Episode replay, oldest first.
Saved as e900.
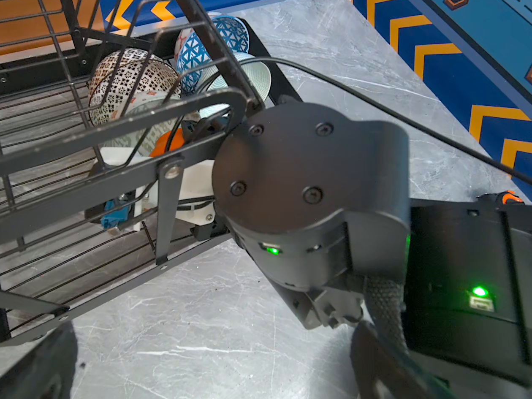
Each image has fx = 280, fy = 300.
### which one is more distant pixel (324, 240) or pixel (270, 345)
pixel (270, 345)

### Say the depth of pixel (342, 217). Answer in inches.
4.0

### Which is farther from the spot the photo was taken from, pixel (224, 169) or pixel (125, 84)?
pixel (125, 84)

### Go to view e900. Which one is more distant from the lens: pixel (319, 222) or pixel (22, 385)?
pixel (319, 222)

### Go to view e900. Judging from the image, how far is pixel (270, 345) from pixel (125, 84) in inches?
12.6

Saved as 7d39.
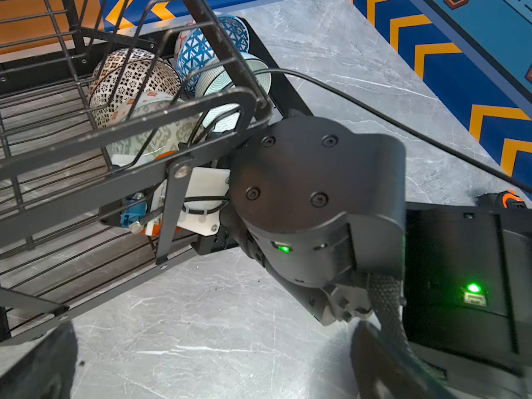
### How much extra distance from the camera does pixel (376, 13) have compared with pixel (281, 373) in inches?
14.5

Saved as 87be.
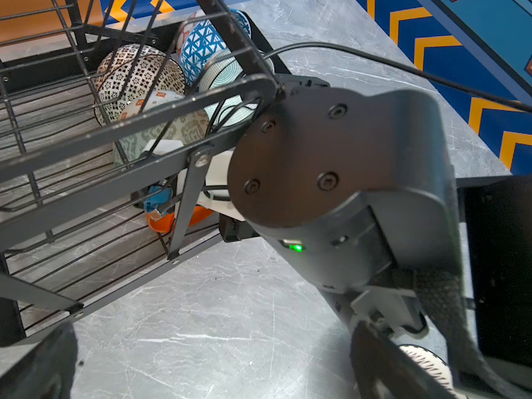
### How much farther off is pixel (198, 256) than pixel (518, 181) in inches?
8.3

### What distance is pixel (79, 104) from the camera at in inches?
13.7

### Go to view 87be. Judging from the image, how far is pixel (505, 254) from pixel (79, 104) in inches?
17.2

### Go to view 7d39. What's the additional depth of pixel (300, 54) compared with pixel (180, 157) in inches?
16.5

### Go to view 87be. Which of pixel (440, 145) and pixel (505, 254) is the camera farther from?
pixel (505, 254)

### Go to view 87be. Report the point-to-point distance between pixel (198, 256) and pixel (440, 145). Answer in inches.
11.8

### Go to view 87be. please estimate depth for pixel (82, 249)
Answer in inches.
11.8

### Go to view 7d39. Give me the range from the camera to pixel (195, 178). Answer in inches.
6.2

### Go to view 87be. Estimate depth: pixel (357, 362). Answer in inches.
4.1

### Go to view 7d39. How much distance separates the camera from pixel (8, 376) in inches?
2.4

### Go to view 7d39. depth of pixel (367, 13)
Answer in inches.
28.4

